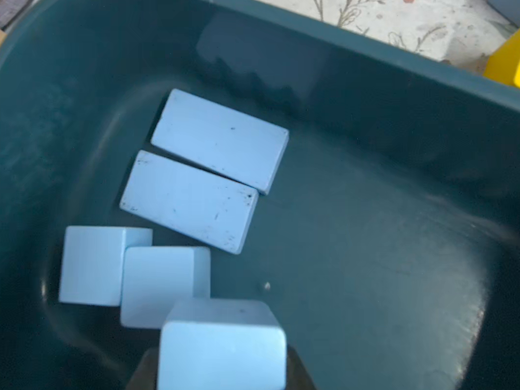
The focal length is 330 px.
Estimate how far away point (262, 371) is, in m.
0.071
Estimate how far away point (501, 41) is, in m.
0.140
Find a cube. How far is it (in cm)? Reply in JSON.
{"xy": [164, 271], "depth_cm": 12.3}
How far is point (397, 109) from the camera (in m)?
0.106
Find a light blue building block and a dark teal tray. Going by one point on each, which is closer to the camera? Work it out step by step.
Light blue building block: at (223, 341), depth: about 7.2 cm
Dark teal tray: at (481, 257), depth: about 13.0 cm
Compare the depths: 7.2 < 13.0
Closer to the camera: light blue building block
